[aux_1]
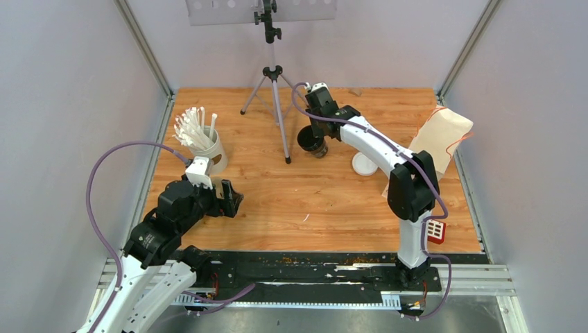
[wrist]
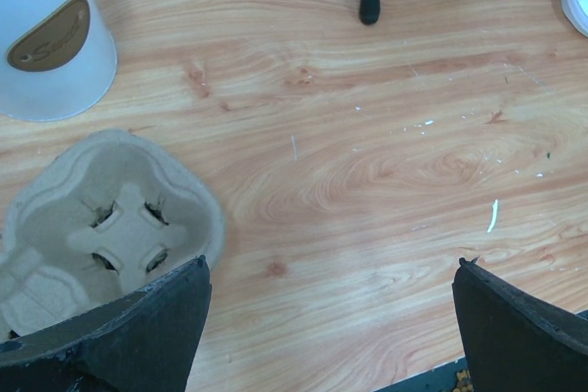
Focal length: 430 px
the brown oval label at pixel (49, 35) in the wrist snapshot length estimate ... 5 cm
